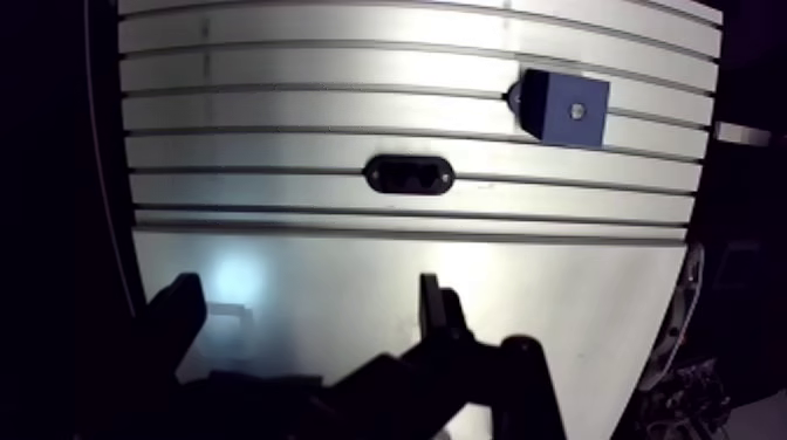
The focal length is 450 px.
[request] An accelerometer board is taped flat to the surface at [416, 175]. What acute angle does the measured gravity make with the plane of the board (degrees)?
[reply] approx. 60°
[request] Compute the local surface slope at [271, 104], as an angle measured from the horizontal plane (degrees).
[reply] approx. 0°
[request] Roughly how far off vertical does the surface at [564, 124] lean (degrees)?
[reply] approx. 88°
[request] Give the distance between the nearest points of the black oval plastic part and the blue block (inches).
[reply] approx. 3.7 inches
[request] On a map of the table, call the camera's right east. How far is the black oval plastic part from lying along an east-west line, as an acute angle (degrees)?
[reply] approx. 4°
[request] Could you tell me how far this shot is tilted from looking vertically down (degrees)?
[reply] approx. 20°
